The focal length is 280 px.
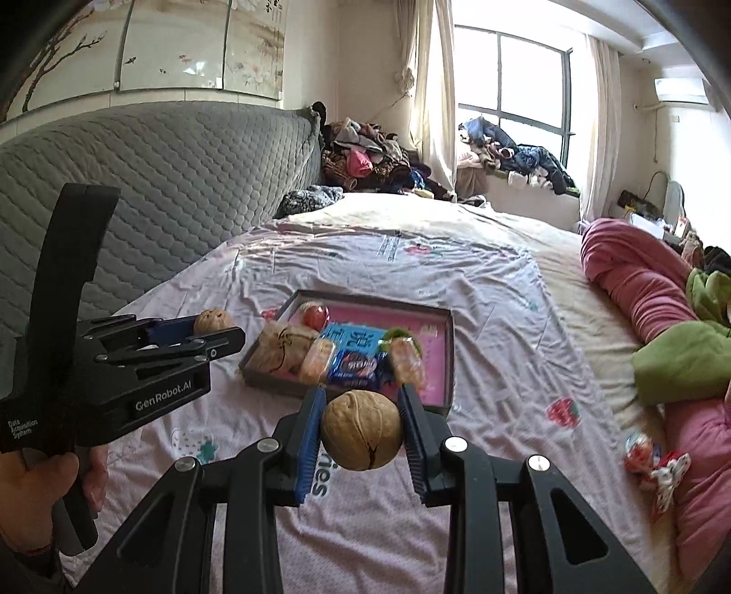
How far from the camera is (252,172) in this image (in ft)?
3.378

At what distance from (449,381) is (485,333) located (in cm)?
16.3

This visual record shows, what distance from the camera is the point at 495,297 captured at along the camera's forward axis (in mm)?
586

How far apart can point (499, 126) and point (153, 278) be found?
338.4cm

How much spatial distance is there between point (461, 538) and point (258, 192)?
1.296m

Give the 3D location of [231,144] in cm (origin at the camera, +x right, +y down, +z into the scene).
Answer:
(-52.9, -70.3, 87.6)

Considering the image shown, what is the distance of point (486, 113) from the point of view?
92.74 inches

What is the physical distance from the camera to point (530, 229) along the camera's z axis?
1.181 metres

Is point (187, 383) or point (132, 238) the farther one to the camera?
point (132, 238)

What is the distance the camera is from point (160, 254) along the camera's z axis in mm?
660

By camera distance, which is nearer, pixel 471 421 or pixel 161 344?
pixel 161 344

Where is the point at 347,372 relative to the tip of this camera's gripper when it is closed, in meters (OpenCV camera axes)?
(-0.022, 0.036, 0.253)

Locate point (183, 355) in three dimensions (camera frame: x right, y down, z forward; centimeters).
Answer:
(-9.7, 1.9, 12.8)

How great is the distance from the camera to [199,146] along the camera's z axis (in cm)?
72.5

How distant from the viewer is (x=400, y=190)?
1.734m

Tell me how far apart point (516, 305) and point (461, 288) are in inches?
5.41

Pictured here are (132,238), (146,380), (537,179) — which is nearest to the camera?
(146,380)

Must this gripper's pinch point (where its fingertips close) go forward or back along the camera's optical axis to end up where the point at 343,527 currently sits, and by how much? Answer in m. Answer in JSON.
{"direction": "forward", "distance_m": 0.091}

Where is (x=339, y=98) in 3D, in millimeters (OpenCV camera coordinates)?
(-228, -2153, 2096)

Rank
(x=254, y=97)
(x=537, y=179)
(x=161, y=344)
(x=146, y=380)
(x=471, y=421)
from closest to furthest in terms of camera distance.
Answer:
(x=146, y=380) < (x=161, y=344) < (x=471, y=421) < (x=254, y=97) < (x=537, y=179)

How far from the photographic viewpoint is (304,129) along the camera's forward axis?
1402mm

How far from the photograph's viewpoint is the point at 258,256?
747mm

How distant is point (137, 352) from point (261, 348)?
305mm

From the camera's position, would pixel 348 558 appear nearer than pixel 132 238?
Yes

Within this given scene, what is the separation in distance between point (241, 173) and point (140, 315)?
767 mm

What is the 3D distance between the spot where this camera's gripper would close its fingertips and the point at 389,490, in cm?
19.7

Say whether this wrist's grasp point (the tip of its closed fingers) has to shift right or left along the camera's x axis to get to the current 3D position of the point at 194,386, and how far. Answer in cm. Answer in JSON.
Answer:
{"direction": "left", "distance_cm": 8.2}
